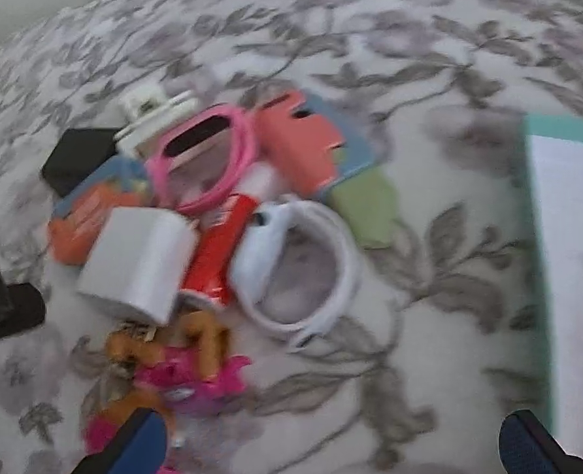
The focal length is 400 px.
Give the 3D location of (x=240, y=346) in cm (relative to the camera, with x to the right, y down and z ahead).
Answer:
(-2.2, 4.7, 16.7)

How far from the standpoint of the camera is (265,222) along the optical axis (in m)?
0.162

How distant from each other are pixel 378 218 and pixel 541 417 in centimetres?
10.9

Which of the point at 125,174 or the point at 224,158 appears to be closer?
the point at 125,174

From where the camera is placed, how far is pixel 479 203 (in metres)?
0.179

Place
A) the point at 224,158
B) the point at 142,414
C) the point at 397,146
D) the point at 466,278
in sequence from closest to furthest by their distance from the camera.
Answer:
the point at 142,414 < the point at 466,278 < the point at 397,146 < the point at 224,158

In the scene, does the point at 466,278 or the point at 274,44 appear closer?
the point at 466,278

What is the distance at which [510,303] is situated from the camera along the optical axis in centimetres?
15.1

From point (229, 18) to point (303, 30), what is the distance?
0.276ft

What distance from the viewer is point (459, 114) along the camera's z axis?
210mm

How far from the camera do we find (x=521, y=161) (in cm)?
16.8

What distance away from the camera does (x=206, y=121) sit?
0.671ft

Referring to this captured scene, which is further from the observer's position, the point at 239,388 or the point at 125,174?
the point at 125,174

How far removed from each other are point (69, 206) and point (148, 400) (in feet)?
0.396

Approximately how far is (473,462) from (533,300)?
2.91 inches

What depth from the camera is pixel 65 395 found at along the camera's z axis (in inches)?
6.79

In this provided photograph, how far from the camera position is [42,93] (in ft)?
1.147

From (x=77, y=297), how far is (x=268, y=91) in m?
0.169

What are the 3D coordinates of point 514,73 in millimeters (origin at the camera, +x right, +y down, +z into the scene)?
(143, -114, 222)

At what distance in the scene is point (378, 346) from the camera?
155 millimetres

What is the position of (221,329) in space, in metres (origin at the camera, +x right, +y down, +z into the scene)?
(-0.030, 0.038, 0.164)

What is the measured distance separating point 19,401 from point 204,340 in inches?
5.32

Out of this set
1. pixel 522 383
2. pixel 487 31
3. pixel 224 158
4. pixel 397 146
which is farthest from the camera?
pixel 487 31
